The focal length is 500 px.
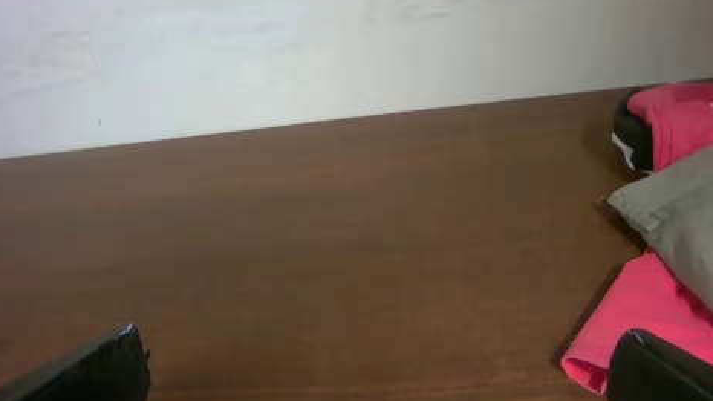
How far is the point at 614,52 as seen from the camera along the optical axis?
1.896 ft

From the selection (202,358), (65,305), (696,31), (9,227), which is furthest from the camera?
(696,31)

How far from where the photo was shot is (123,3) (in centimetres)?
55.9

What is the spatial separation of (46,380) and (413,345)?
10.44 inches

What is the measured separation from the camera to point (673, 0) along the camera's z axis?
1.785 feet

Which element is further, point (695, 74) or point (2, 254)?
point (695, 74)

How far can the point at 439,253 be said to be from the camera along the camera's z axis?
0.39 metres

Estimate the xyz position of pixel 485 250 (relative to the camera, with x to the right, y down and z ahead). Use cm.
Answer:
(10.0, 3.8, 38.1)

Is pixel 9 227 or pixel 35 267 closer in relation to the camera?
pixel 35 267

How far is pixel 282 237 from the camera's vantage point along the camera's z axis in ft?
1.42

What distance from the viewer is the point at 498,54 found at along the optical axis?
582mm

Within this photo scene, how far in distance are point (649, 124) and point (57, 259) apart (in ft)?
1.73

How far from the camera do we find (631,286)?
0.31 m

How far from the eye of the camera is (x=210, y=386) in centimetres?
31.4

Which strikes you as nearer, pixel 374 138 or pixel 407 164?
pixel 407 164

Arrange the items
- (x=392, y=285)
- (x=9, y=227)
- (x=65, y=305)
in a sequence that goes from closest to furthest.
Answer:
(x=392, y=285) → (x=65, y=305) → (x=9, y=227)

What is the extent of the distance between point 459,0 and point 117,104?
1.435 ft

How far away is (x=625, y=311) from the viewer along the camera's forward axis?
0.978 ft

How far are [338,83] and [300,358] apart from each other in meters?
0.37

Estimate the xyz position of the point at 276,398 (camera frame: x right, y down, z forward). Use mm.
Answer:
(-47, 115, 299)

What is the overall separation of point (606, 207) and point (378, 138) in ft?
0.85

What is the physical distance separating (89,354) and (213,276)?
0.33 meters

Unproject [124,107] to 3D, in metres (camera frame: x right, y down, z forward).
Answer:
(-0.290, -0.117, 0.627)
